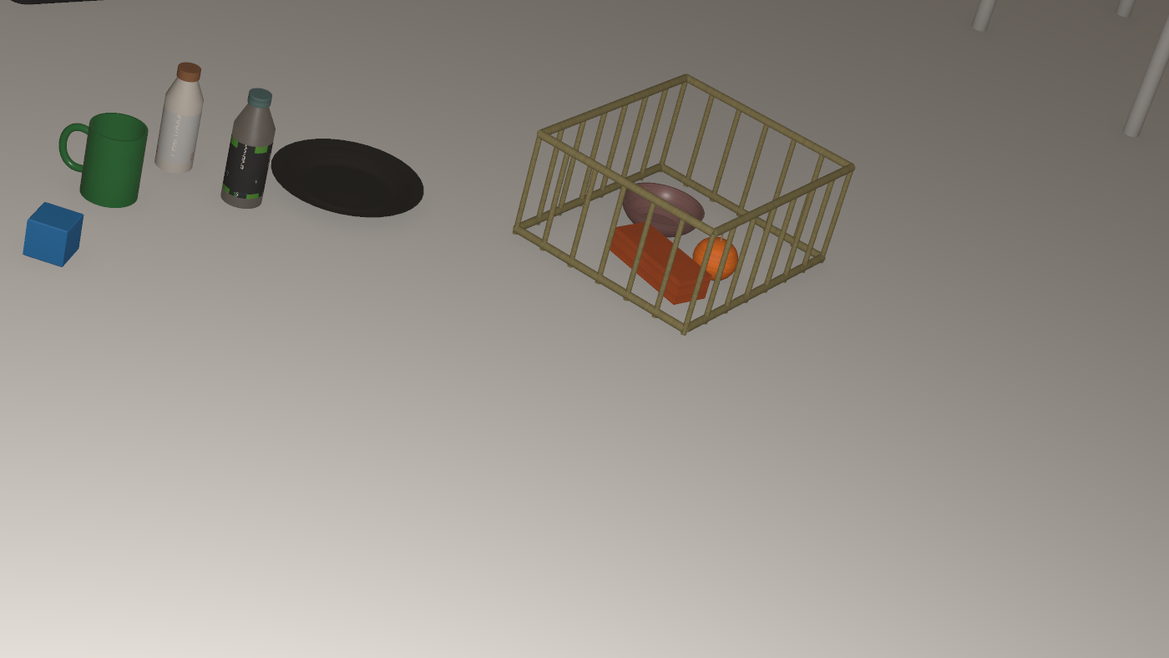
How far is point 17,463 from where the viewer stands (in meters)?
2.617

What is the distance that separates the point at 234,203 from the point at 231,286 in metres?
0.198

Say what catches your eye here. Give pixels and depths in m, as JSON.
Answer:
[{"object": "block", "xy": [53, 234], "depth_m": 2.942}]

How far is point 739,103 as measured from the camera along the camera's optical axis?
3.432 m

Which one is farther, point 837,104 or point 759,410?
point 837,104

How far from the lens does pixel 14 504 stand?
2.557 meters

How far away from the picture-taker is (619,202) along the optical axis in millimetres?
3170

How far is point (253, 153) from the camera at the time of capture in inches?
123.68

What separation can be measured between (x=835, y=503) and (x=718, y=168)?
2.692ft

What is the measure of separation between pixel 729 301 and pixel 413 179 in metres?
0.461

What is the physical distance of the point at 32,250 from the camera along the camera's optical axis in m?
2.960

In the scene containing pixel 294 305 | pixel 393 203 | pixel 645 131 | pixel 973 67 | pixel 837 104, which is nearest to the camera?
pixel 294 305

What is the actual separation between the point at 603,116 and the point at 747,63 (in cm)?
67.8

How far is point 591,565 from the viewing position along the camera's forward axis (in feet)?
8.870

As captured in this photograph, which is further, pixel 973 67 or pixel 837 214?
pixel 973 67

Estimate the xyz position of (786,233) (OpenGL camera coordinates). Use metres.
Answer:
(0.285, 0.134, -3.454)

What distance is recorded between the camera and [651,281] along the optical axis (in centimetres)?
326.1

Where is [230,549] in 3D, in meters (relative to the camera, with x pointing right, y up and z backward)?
(-0.372, -0.231, -2.579)
